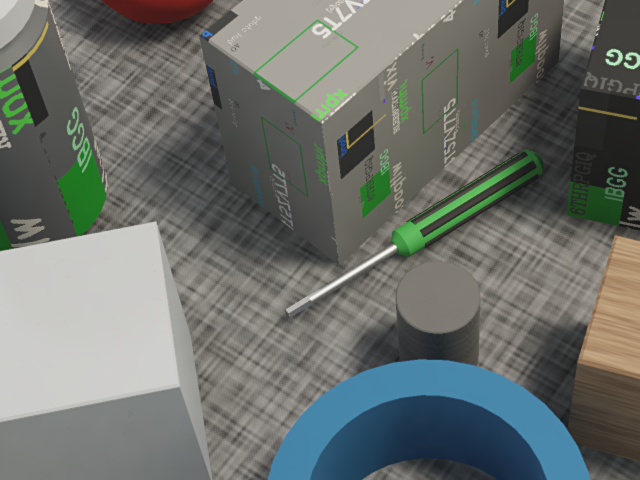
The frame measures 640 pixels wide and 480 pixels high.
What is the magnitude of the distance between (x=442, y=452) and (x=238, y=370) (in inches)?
3.26

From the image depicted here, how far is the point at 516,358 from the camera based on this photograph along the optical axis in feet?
1.756

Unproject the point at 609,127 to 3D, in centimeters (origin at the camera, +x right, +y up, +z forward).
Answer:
(10.1, 3.9, 51.5)

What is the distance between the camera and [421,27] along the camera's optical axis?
507mm

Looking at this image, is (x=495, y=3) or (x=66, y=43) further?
(x=66, y=43)

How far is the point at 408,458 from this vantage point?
0.515 m

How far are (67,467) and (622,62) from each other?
232 mm

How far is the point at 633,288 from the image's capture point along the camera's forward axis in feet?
1.571

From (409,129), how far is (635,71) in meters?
0.085

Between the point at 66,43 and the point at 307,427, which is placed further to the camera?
the point at 66,43

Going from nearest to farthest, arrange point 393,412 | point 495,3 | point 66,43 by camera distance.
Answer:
point 393,412 < point 495,3 < point 66,43

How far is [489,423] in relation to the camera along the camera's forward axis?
47.8 centimetres

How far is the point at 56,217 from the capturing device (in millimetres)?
555

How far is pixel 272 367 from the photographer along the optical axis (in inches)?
21.29

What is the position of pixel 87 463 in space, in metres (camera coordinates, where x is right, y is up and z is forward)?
(-0.076, -0.073, 0.483)

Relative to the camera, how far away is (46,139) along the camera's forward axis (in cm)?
52.2

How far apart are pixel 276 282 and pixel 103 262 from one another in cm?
9.9
